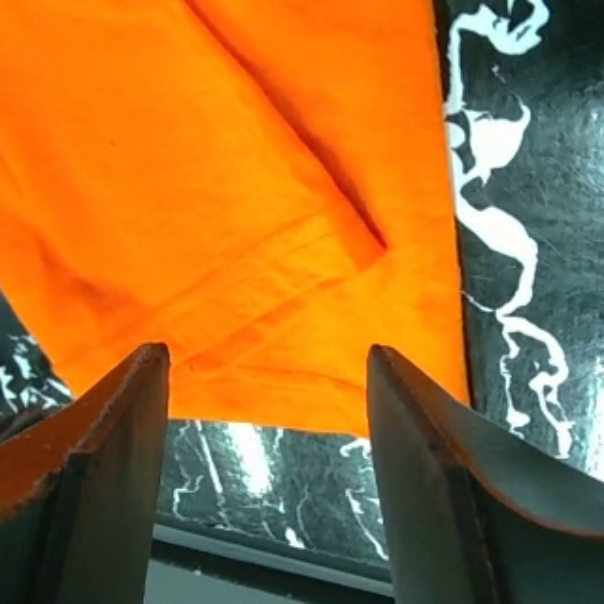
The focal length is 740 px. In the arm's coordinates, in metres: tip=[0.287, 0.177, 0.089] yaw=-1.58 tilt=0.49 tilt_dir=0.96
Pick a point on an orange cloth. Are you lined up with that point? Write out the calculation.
Orange cloth: at (146, 21)
Where the gripper would land: (368, 205)
Gap right in the picture: about -0.060 m
Gap up in the picture: about 0.045 m
Picture right, in the arm's axes = (cos(yaw), sin(yaw)) = (cos(-1.58), sin(-1.58)) = (-0.009, -1.000)
Picture up, in the arm's axes = (-sin(yaw), cos(yaw)) = (1.000, -0.009)
Move = gap right * picture right + gap up * picture up = -0.060 * (-0.009, -1.000) + 0.045 * (1.000, -0.009) = (0.046, 0.060) m
Target = tip + move = (0.287, 0.177) + (0.046, 0.060) = (0.333, 0.237) m
Length of the move = sqrt(0.046^2 + 0.060^2) = 0.076 m
Lined up (within 0.02 m)? 0.076 >= 0.02, so no
